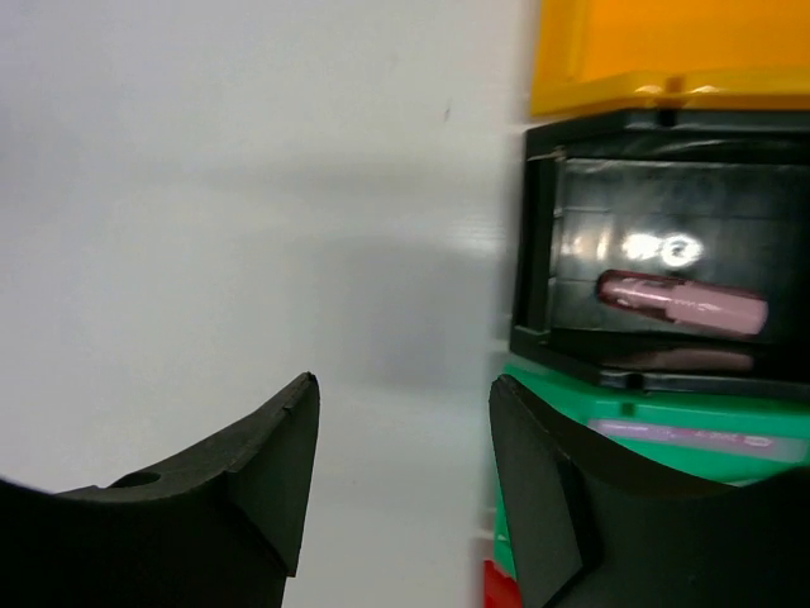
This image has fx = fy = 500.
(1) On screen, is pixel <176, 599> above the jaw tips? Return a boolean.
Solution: false
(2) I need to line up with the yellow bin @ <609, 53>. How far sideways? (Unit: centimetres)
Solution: 11.1 centimetres to the right
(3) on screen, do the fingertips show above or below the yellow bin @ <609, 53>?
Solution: below
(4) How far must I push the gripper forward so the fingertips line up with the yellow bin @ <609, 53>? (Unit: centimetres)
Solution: around 20.0 centimetres
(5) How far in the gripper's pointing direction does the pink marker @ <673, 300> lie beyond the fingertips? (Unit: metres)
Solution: around 0.099 metres
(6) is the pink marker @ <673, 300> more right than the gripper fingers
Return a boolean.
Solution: true
